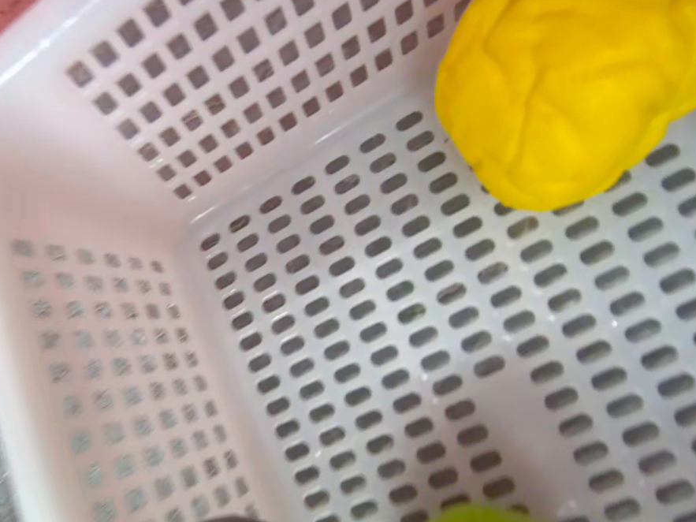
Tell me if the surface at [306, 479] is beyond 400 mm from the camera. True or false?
false
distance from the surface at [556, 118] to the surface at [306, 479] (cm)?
14.3 cm
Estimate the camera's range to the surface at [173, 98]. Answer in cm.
19.0 cm
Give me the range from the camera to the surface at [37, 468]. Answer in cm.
12.4 cm
